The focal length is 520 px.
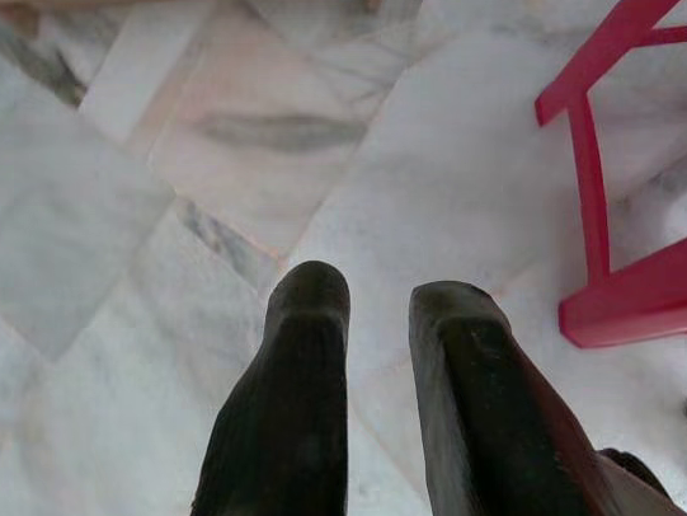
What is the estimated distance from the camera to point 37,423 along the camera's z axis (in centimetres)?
74.7

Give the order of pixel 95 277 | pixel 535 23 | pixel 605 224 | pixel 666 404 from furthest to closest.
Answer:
pixel 95 277 > pixel 535 23 > pixel 666 404 > pixel 605 224

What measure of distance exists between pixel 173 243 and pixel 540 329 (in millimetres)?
509

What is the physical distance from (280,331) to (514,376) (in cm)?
3.4

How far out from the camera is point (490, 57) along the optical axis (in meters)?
0.69

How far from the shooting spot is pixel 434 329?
0.07 meters

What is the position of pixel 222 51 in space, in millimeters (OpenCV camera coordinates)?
(-180, -309, 776)

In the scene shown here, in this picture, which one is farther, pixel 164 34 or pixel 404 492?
pixel 164 34

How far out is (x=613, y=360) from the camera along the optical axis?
0.61m

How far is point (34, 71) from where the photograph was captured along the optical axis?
2.770ft

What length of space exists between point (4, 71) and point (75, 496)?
68.4cm

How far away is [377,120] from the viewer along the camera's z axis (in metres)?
0.71

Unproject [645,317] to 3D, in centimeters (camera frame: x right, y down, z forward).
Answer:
(25.8, 5.1, 43.9)

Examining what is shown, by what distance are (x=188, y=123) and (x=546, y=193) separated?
0.51 meters

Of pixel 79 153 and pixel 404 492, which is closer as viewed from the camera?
pixel 404 492

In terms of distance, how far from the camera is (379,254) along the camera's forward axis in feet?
2.25

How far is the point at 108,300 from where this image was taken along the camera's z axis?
0.75 metres

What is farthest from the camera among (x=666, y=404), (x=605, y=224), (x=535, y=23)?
(x=535, y=23)

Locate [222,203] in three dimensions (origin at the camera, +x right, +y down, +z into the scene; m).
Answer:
(-0.171, -0.077, 0.737)

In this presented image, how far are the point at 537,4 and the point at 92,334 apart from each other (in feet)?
2.54

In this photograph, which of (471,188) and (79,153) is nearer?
(471,188)

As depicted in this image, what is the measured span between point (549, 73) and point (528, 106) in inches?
2.03

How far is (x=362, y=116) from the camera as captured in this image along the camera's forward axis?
2.355 feet
